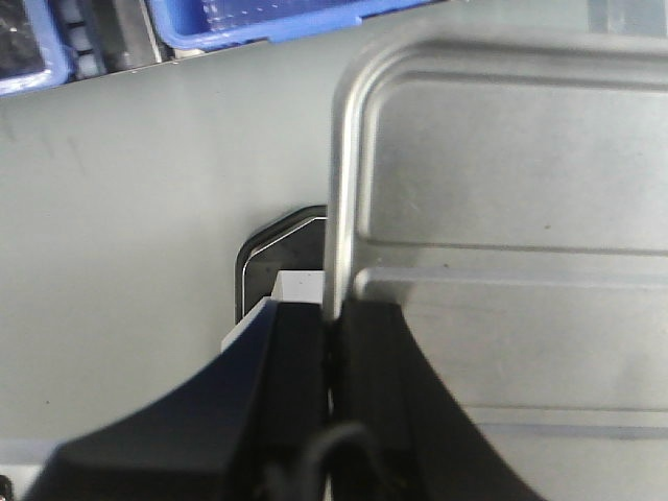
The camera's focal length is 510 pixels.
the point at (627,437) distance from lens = 15 cm
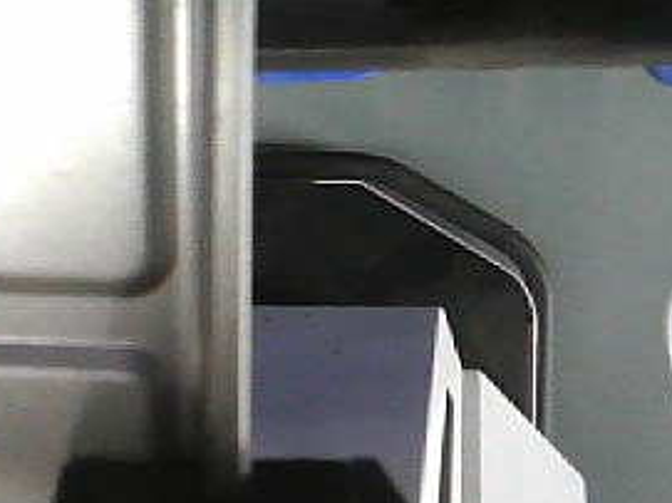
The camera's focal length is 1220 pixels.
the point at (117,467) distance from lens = 11 cm
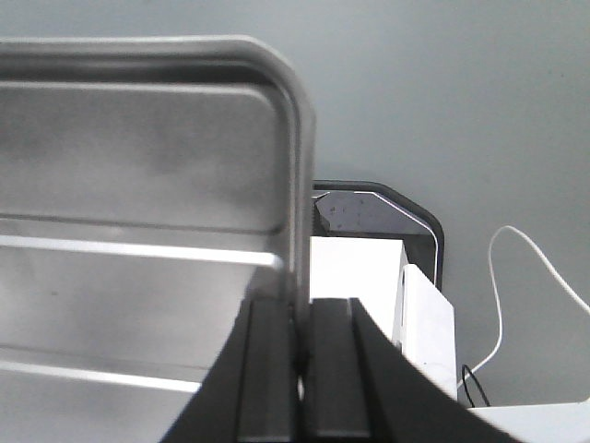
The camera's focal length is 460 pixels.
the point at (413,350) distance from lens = 59 cm
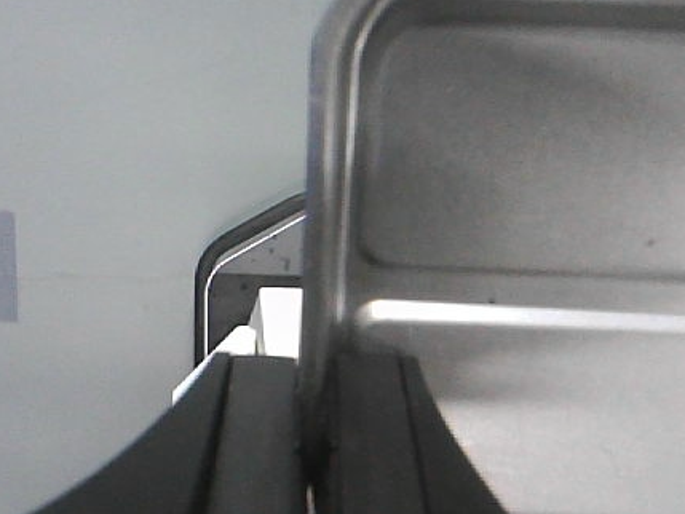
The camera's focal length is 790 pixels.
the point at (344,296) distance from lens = 13 cm
